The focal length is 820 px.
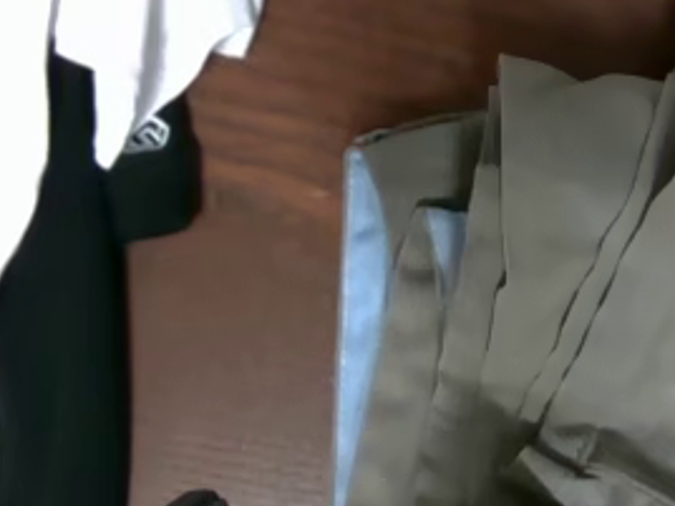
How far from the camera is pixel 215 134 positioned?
11.92 inches

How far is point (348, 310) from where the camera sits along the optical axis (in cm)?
29.3

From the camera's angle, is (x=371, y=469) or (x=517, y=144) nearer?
(x=517, y=144)

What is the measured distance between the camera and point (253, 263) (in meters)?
0.298

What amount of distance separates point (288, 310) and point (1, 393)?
95 millimetres

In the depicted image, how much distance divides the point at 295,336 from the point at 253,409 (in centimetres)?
2.9

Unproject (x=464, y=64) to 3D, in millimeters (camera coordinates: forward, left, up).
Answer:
(299, -48, 70)

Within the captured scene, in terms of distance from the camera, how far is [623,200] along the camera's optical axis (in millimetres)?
256

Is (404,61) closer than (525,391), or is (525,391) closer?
(525,391)

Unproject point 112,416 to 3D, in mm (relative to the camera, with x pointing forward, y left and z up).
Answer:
(293, 73, -55)

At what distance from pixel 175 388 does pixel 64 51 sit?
116mm

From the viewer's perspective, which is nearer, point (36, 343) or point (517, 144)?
point (517, 144)

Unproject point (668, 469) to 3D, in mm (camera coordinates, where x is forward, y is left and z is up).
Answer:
(265, -113, -74)

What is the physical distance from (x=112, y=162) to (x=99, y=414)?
0.084 meters

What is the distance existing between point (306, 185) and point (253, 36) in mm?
58

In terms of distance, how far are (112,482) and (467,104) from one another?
0.179 m

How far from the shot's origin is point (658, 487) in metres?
0.261

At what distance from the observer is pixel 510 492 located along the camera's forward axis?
271 millimetres

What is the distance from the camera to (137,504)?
0.960ft

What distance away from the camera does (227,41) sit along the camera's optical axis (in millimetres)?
294

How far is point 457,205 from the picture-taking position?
28.8 cm
